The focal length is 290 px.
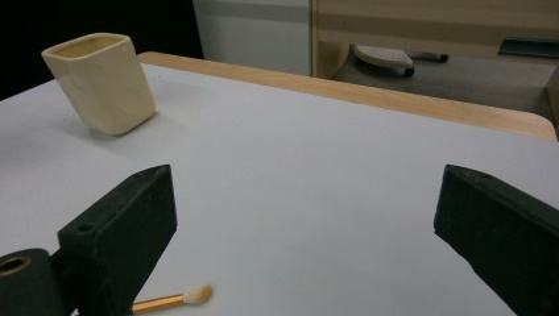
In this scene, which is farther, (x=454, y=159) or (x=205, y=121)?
(x=205, y=121)

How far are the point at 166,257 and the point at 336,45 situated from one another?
5.557ft

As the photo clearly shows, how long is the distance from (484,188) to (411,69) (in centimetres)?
185.9

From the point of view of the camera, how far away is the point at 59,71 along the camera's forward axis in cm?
32.7

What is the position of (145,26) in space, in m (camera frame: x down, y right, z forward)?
(-0.594, -0.605, 1.292)

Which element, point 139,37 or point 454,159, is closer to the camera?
point 454,159

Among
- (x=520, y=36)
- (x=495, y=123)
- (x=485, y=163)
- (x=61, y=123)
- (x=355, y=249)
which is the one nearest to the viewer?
(x=355, y=249)

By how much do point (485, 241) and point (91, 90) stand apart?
0.384 metres

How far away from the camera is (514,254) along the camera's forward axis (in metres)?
0.067

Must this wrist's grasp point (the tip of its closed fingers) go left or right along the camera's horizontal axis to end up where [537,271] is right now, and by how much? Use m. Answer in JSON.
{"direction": "right", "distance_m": 0.047}

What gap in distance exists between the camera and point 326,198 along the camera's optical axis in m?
0.271

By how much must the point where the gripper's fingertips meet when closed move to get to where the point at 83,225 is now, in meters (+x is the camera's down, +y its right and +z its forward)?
(0.008, -0.049, -0.053)

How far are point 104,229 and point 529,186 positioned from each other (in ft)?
1.107

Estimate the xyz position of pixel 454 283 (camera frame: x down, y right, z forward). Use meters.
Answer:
(0.089, 0.124, 0.201)

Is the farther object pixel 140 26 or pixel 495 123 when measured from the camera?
pixel 140 26

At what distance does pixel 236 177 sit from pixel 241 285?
0.118 meters

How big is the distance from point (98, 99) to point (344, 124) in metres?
0.300

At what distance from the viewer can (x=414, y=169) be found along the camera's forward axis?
292mm

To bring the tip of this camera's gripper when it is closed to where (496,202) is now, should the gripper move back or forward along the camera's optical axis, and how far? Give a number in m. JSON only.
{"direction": "back", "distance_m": 0.042}

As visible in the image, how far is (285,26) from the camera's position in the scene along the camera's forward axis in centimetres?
145.3

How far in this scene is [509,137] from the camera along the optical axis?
32.0 cm

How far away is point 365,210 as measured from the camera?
0.841 feet

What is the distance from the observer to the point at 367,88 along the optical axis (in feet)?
1.535

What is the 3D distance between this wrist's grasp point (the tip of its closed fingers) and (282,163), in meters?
0.201

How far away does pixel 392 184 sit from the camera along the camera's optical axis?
277 millimetres

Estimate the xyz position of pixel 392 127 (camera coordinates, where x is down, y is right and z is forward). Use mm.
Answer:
(-38, 139, 351)

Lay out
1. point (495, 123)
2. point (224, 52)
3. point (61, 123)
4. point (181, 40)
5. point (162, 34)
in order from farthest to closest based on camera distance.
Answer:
point (224, 52) → point (181, 40) → point (162, 34) → point (61, 123) → point (495, 123)
